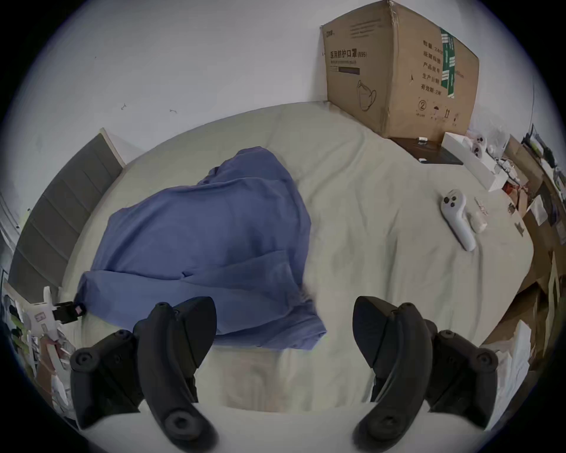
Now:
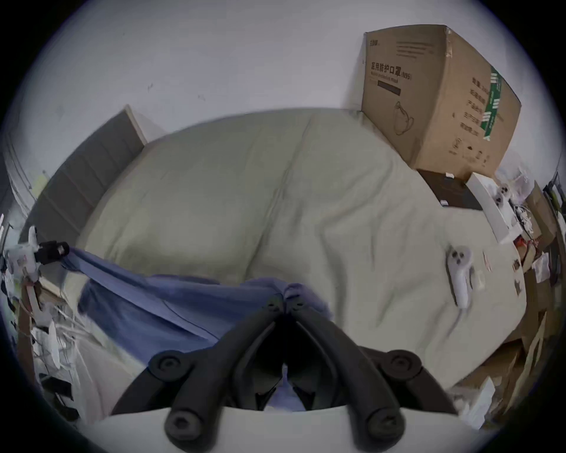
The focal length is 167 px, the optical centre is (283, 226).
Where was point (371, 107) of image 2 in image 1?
[336, 94]
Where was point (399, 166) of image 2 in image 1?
[370, 136]
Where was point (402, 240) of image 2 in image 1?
[389, 195]
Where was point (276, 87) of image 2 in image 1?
[243, 91]
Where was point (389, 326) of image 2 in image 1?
[400, 279]
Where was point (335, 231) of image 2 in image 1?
[317, 196]
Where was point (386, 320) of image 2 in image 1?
[394, 273]
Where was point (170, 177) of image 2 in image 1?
[149, 187]
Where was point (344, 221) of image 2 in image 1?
[325, 186]
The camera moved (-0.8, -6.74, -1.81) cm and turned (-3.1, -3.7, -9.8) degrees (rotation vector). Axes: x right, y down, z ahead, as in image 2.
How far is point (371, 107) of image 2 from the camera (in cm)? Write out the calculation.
In image 1: (336, 94)
Lens distortion: too large to triangulate
Depth by eye ≈ 62.8 cm
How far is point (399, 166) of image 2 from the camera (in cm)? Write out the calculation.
In image 1: (370, 136)
Lens distortion: too large to triangulate
Depth by eye ≈ 42.2 cm
